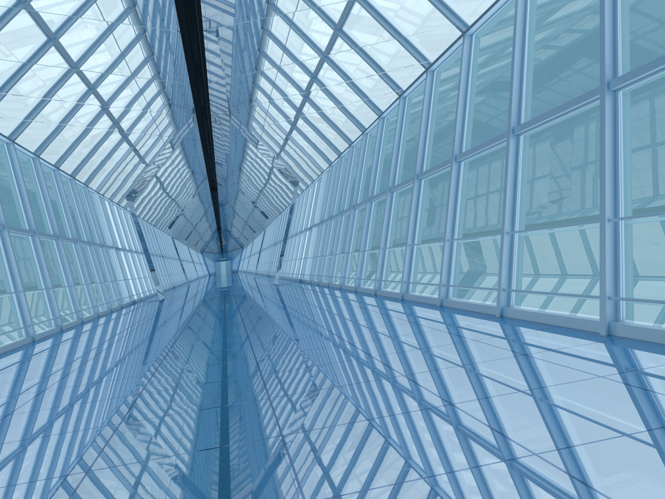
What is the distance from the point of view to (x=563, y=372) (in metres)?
4.15

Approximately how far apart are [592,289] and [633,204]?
325 inches

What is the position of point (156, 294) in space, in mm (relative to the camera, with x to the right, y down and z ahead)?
(-7149, 1714, 24336)

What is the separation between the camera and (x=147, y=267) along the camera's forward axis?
79.7 feet

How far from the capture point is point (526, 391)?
150 inches

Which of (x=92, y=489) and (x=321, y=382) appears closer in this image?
(x=92, y=489)

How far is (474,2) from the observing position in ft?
25.8

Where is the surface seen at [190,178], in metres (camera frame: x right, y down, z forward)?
(-4.41, -2.13, 17.55)

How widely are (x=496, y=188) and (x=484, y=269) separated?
548 cm

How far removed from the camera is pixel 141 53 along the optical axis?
681 cm

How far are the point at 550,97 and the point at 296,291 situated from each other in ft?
101

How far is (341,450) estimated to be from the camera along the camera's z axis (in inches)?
125

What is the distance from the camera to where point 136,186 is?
809 inches

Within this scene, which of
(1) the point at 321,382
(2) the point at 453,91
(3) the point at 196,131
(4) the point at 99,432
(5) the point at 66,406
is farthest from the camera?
(2) the point at 453,91

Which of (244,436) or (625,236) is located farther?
(625,236)

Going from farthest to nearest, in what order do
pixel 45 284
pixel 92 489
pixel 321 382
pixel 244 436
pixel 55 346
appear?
1. pixel 45 284
2. pixel 55 346
3. pixel 321 382
4. pixel 244 436
5. pixel 92 489

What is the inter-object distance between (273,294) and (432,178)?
15.1 metres

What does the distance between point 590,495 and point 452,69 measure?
3788cm

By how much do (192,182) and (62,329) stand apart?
19.8ft

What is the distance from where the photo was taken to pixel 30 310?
2543 centimetres

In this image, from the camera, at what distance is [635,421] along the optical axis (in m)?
3.04

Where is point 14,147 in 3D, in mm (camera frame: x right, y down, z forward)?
(-7822, -2414, 13666)

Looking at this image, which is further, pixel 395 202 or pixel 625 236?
pixel 625 236
